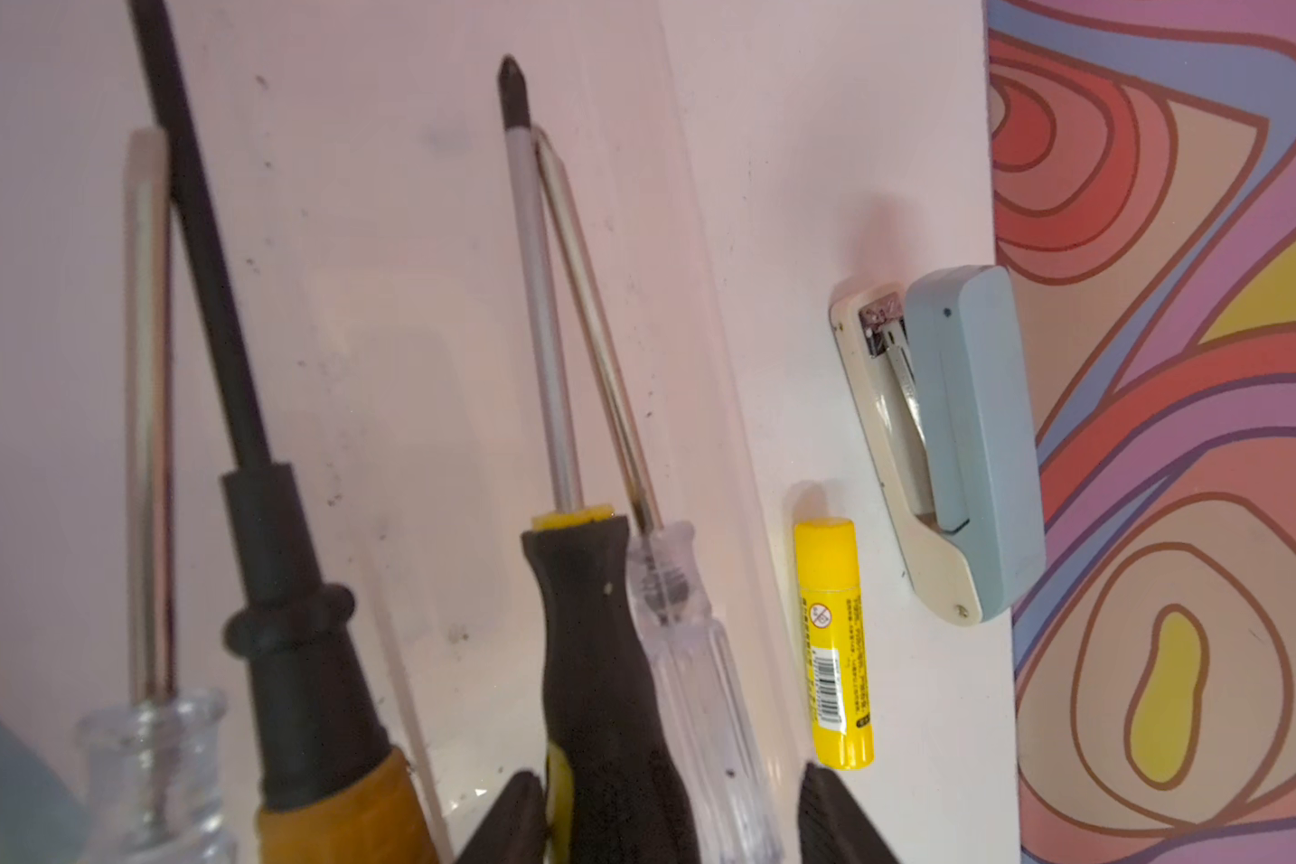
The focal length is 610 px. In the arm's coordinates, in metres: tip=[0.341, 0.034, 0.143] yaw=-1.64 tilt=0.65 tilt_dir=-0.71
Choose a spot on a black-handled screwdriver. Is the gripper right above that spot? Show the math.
Black-handled screwdriver: pixel (617, 714)
Spot straight below the gripper: (656, 805)
Error right in the picture: about -0.006 m
Error up in the picture: about 0.015 m
Picture right, in the arm's axes = (cos(yaw), sin(yaw)) = (cos(-1.64), sin(-1.64)) = (-0.069, -0.998)
Picture up, in the arm's axes = (-sin(yaw), cos(yaw)) = (0.998, -0.069)
Move = error right * picture right + error up * picture up = -0.006 * (-0.069, -0.998) + 0.015 * (0.998, -0.069) = (0.015, 0.005) m
Goal = tip + move = (0.341, 0.034) + (0.015, 0.005) = (0.356, 0.039) m
Length of the move = sqrt(0.015^2 + 0.005^2) = 0.016 m
Lined up (within 0.02 m)? 0.016 < 0.02, so yes
